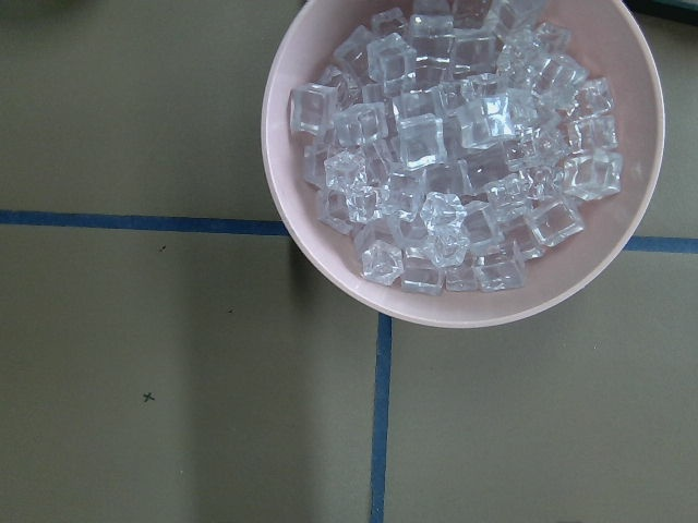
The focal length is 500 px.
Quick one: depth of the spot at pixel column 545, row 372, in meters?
0.353 metres

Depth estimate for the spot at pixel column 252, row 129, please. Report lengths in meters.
0.354 metres

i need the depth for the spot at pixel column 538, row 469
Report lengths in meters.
0.355 metres

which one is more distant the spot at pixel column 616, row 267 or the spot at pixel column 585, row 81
The spot at pixel column 616, row 267

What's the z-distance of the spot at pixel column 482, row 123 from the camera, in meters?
0.278 metres

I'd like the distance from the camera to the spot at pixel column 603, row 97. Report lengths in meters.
0.280 metres

